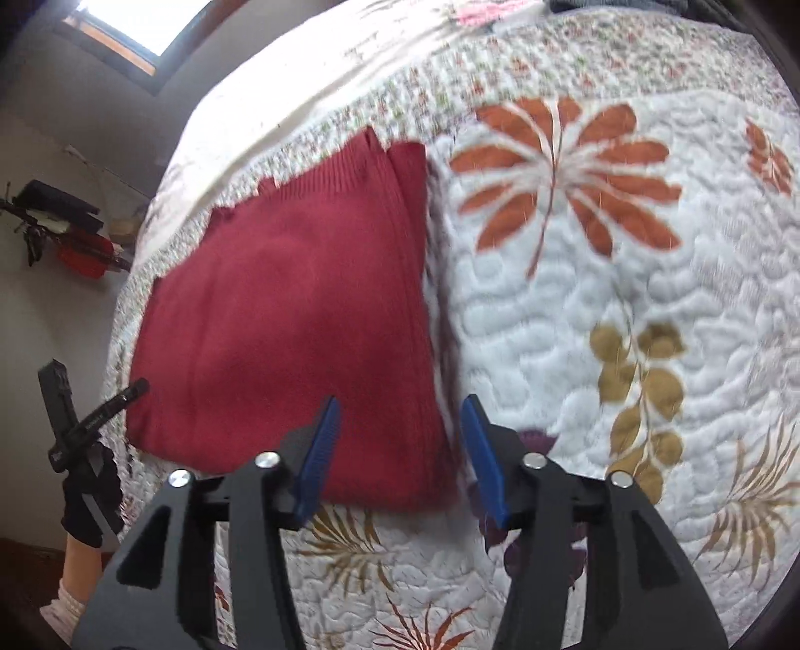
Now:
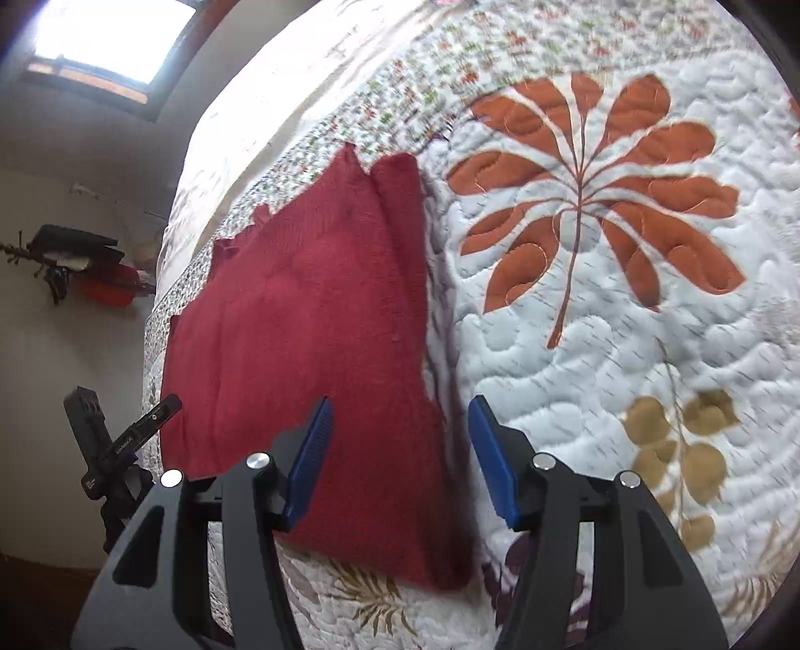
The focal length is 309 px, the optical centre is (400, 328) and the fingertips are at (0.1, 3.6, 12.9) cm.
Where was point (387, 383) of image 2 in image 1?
[386, 325]
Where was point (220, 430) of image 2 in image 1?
[201, 381]
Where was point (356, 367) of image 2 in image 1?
[357, 311]
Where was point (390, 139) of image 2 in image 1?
[401, 132]
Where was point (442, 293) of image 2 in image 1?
[437, 248]
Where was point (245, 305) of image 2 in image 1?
[243, 261]
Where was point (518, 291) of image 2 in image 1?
[503, 239]
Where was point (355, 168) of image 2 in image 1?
[375, 146]
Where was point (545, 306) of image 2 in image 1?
[524, 250]
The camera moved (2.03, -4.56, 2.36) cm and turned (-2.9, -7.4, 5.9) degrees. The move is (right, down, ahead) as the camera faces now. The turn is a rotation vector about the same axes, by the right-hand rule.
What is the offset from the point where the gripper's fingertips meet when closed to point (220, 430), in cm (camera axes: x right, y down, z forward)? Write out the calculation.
Match in image 1: (201, 381)
Lens distortion: too large to triangulate
Depth ≈ 25.2 cm
Right of the camera ≈ -17.5 cm
Down from the camera ≈ 9.9 cm
From the fingertips = (right, down, depth) - fingertips = (-17.5, 9.9, 25.2) - (0.1, 3.6, 12.9) = (-17.6, 6.3, 12.3) cm
Between the fingers? no
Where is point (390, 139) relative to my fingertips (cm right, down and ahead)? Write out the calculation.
Match in image 1: (401, 132)
Lens distortion: too large to triangulate
Depth ≈ 21.0 cm
Right of the camera ≈ -0.8 cm
Down from the camera ≈ -14.9 cm
From the fingertips = (right, down, depth) - fingertips = (-0.8, -14.9, 21.0) - (0.1, 3.6, 12.9) = (-0.9, -18.5, 8.1) cm
Between the fingers? no
